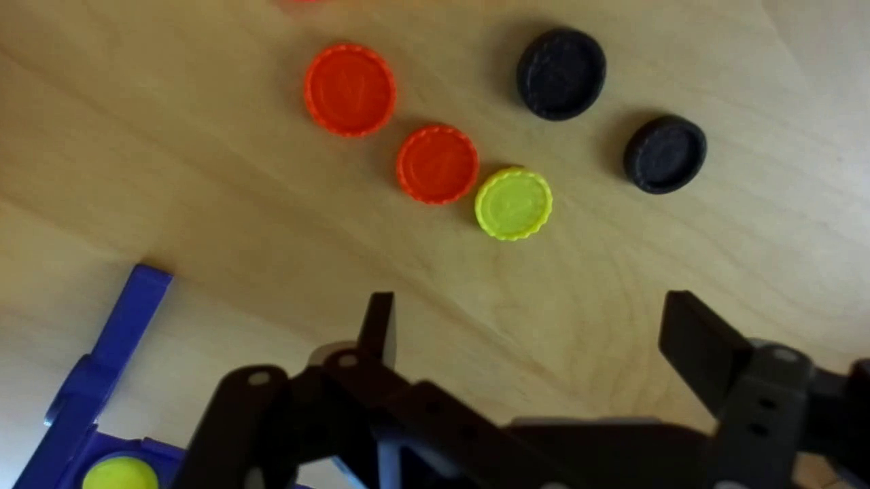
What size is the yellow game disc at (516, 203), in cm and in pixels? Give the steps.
Physical span ~ 3.2 cm
Opposite edges: (476, 212), (551, 196)
Span in pixels = sqrt((551 - 476)**2 + (212 - 196)**2) = 77 px
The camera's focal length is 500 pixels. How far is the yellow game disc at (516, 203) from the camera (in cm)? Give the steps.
Distance from the camera = focal length * physical span / span in pixels = 500 * 3.2 / 77 = 20.8 cm
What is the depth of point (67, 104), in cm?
17.4
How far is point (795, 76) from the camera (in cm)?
19.1
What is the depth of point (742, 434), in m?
0.08
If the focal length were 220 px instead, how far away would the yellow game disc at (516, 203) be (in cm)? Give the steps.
Distance from the camera = focal length * physical span / span in pixels = 220 * 3.2 / 77 = 9.1 cm
